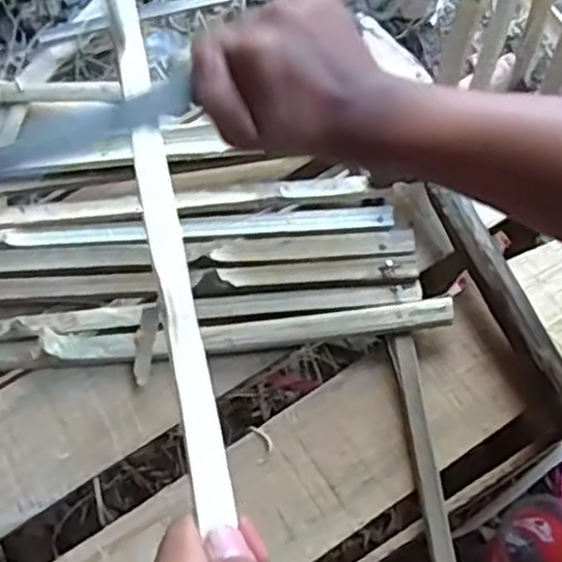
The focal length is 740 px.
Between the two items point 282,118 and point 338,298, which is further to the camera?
point 338,298

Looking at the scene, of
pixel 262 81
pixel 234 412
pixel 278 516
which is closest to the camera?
pixel 262 81

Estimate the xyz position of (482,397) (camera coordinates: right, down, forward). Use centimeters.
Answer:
(13.5, 7.8, 50.2)

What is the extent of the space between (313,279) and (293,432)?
0.350 feet

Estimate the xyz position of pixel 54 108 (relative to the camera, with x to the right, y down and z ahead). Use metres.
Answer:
(-0.275, -0.210, 0.895)

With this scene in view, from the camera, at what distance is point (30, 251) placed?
0.553 meters

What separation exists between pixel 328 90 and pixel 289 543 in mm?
281

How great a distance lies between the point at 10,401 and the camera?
0.528 metres

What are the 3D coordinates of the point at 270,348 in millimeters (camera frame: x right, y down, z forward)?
(-8, 47, 520)

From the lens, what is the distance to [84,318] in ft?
1.756

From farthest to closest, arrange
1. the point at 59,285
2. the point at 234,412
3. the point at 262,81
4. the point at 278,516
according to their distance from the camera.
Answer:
the point at 234,412
the point at 59,285
the point at 278,516
the point at 262,81

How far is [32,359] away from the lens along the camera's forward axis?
0.525 meters

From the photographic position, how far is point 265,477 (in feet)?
1.623

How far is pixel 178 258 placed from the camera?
0.361 meters

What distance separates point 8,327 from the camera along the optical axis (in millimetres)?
530

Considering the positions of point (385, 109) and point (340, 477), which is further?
point (340, 477)

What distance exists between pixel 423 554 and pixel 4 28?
2.862 feet

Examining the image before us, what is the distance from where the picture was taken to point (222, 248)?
0.540m

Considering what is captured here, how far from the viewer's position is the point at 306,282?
52.6 cm

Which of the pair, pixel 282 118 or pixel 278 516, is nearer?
pixel 282 118

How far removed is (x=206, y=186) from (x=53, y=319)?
0.148 meters

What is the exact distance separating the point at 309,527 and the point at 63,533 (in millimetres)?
423

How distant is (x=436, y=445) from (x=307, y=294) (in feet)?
0.435
